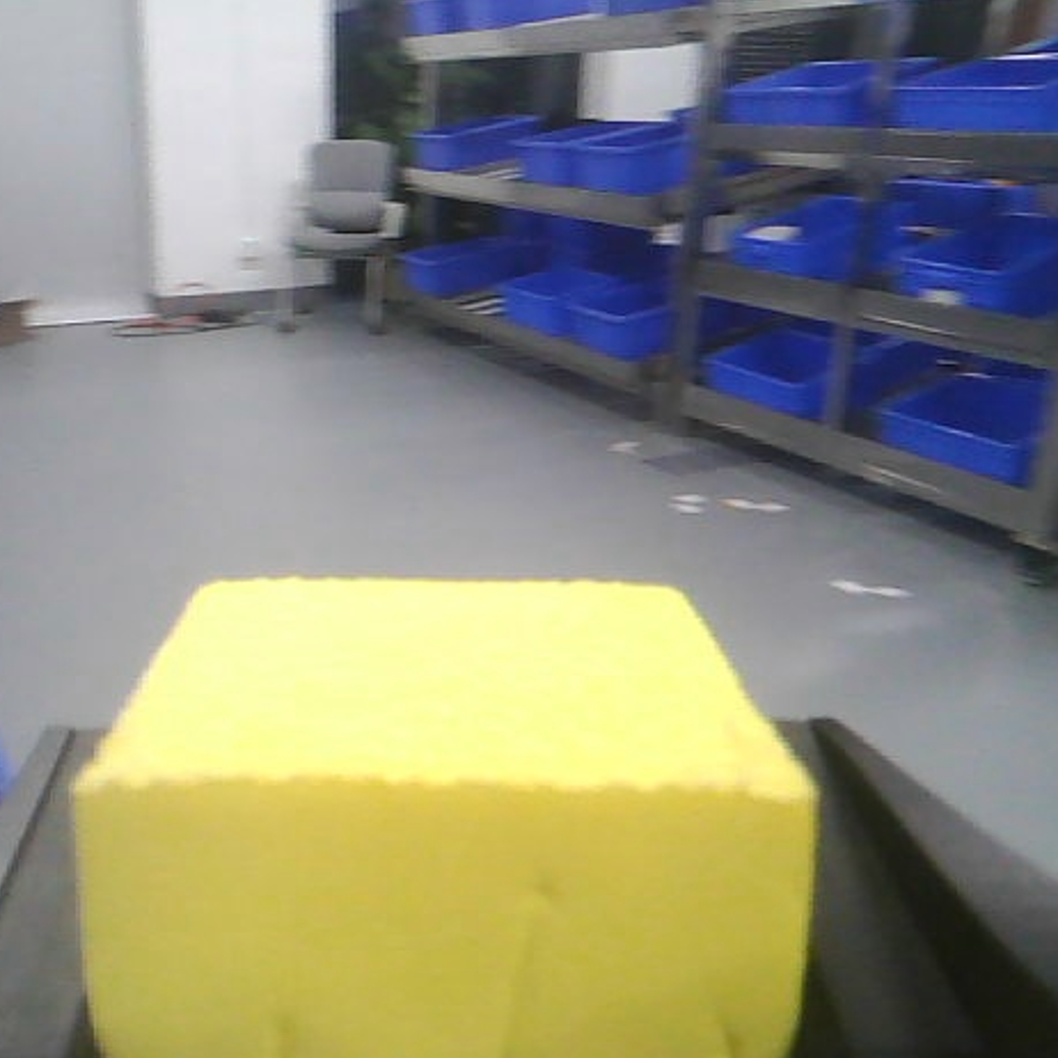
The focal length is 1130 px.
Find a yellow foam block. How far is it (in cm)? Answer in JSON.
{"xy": [438, 827], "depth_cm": 7.3}
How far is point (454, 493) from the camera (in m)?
3.017
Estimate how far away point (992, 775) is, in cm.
180.7
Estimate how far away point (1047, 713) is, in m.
1.978
